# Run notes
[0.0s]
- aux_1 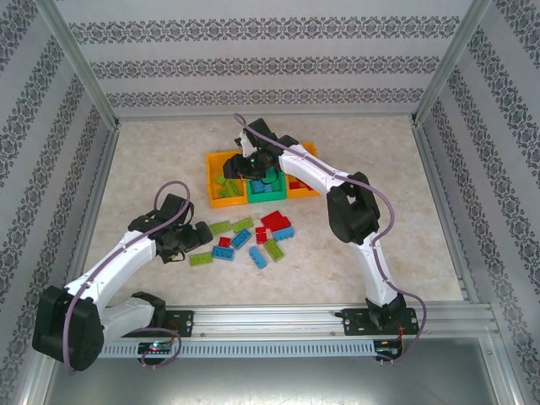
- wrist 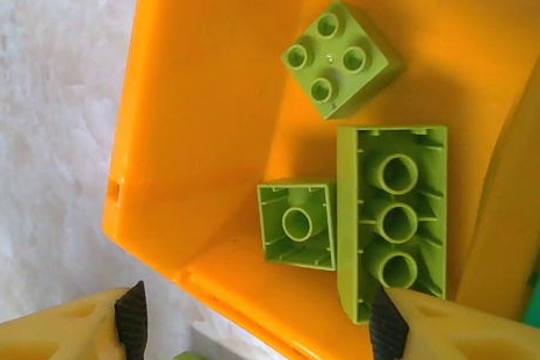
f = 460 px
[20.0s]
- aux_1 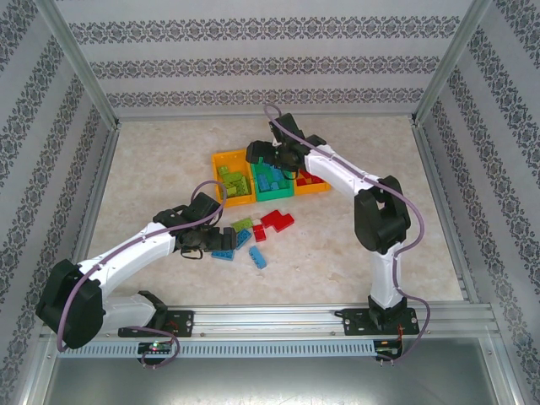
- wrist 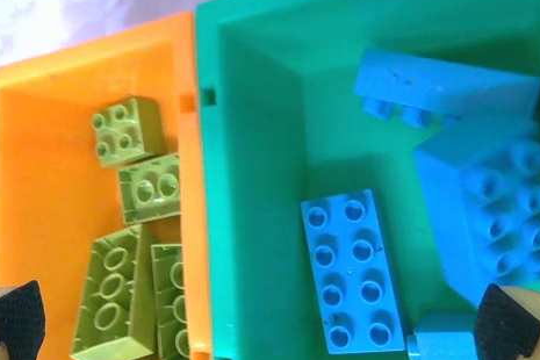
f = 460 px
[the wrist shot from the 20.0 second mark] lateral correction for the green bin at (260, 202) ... Right: 0.002 m.
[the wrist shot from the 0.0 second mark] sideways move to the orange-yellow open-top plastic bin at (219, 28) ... Left: 0.012 m.
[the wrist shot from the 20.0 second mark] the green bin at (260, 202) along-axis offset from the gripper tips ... 0.073 m.
